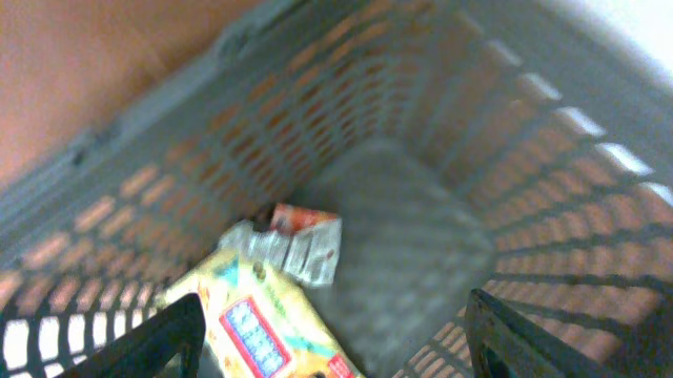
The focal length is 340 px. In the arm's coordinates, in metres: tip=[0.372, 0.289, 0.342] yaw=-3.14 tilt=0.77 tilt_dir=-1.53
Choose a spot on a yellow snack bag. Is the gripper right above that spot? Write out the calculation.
Yellow snack bag: at (269, 339)
Where the gripper would land: (345, 301)
Gap right in the picture: about -0.079 m
Gap up in the picture: about -0.039 m
Picture right, in the arm's axes = (cos(yaw), sin(yaw)) = (cos(-3.14), sin(-3.14)) = (-1.000, -0.002)
Picture up, in the arm's axes = (-sin(yaw), cos(yaw)) = (0.002, -1.000)
Move = gap right * picture right + gap up * picture up = -0.079 * (-1.000, -0.002) + (-0.039) * (0.002, -1.000) = (0.079, 0.039) m
Target = tip + move = (0.372, 0.289) + (0.079, 0.039) = (0.451, 0.328) m
Length of the move = sqrt(0.079^2 + 0.039^2) = 0.088 m
Lined up (within 0.02 m)? 0.088 >= 0.02, so no
